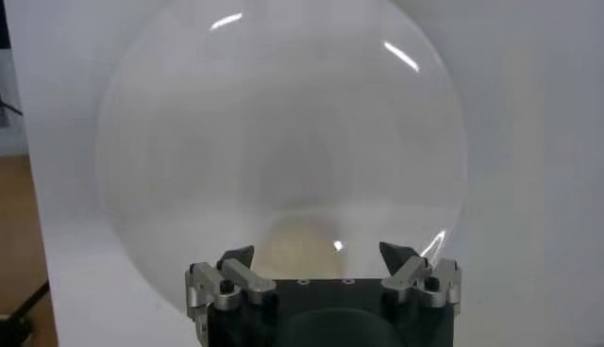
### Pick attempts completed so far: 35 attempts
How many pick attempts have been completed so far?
So far, 35 attempts have been completed.

### Tell me how far into the scene point (40, 71) sits, measured from the camera.
Roughly 24.9 centimetres from the viewpoint.

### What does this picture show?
It shows a robot gripper's fingers reaching in over a large, round, pale shiny dish on a white surface.

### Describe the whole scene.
A large, pale round dish with shiny highlights rests on a white surface, seen from above. A black and silver gripper juts in from the bottom, in front of a pale yellowish rounded patch. A brown area and some dark cable-like shapes show at the left edge.

### At what distance from the camera does the point located at (301, 247) appear?
About 28.5 centimetres from the camera.

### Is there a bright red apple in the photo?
No, there is no red apple in the photo.

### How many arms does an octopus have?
An octopus has eight arms.

